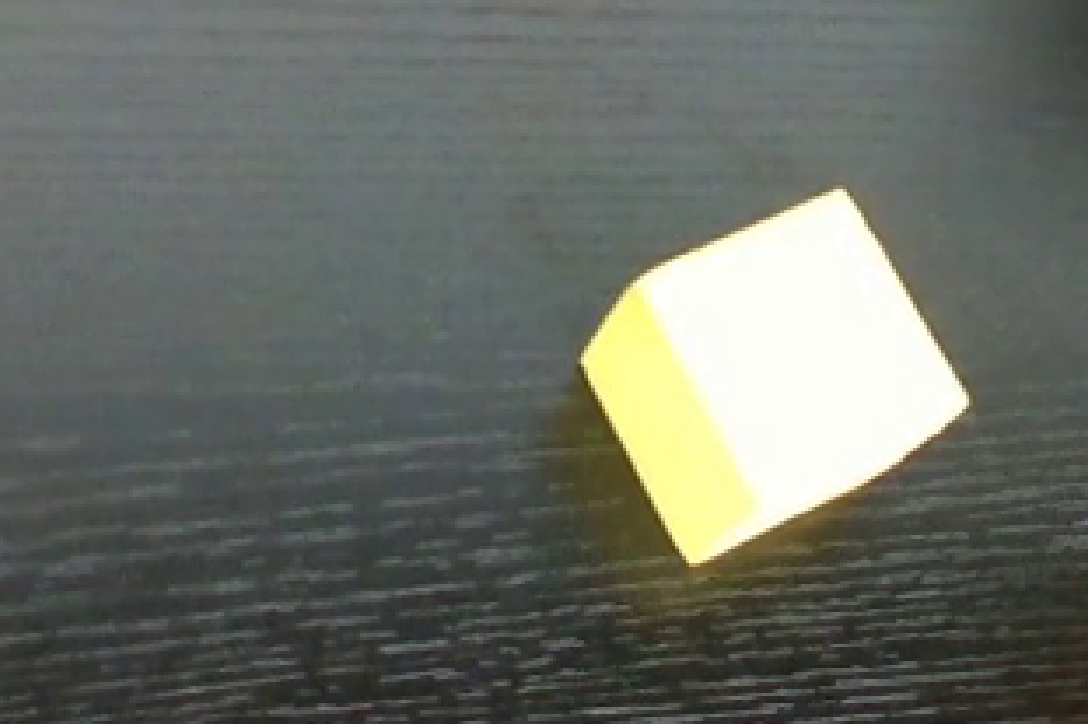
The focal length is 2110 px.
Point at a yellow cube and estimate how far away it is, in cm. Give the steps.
Location: (767, 368)
Opposite edges: (626, 446), (908, 297)
Size in the image = √((908 − 626)² + (446 − 297)²) = 319 px
True size ≈ 4.8 cm
Depth = focal length × true size ÷ size in the image = 2110 × 4.8 ÷ 319 = 31.7 cm
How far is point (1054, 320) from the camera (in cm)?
35.5
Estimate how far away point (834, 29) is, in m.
0.365
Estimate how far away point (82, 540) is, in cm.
29.7
